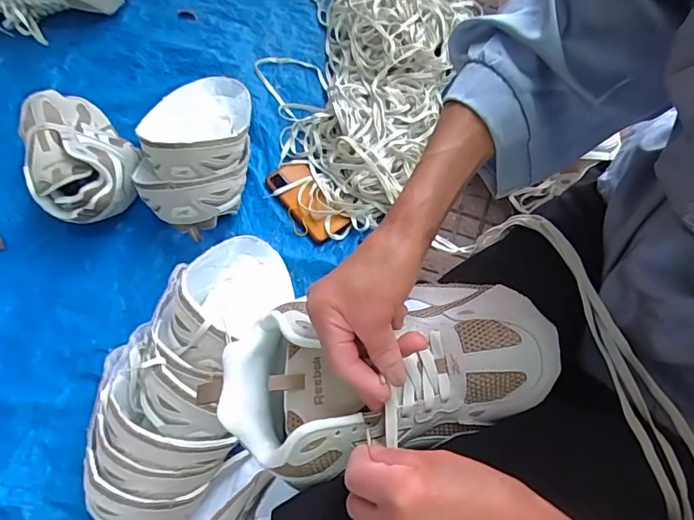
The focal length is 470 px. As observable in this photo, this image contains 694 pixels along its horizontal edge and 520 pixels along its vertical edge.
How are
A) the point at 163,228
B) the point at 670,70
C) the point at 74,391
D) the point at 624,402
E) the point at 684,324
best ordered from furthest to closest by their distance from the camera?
the point at 163,228 > the point at 74,391 > the point at 624,402 > the point at 684,324 > the point at 670,70

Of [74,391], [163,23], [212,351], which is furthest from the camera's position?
[163,23]

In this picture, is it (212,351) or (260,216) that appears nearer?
(212,351)

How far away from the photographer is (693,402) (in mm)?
311

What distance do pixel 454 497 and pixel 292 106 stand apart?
0.812 m

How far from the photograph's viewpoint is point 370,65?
89.6 cm

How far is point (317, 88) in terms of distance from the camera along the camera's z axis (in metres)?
0.932

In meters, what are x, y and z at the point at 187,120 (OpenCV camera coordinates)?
(-0.259, -0.231, 0.842)

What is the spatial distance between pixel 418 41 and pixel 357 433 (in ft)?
2.550

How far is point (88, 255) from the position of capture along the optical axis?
33.27 inches

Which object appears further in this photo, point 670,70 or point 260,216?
point 260,216

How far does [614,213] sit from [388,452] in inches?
10.08

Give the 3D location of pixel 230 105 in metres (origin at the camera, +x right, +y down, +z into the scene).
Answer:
(-0.201, -0.276, 0.901)

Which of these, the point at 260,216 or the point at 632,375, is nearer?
the point at 632,375

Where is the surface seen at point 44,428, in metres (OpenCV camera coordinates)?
(-0.425, 0.244, 0.727)

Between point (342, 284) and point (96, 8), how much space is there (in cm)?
98.5

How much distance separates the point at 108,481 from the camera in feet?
1.865

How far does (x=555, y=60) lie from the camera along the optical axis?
315 millimetres

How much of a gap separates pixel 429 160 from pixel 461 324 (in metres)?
0.123

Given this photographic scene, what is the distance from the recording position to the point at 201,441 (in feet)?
1.919

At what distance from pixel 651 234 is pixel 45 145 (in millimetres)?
840

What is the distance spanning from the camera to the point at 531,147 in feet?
1.167

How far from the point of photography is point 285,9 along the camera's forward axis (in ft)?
3.328
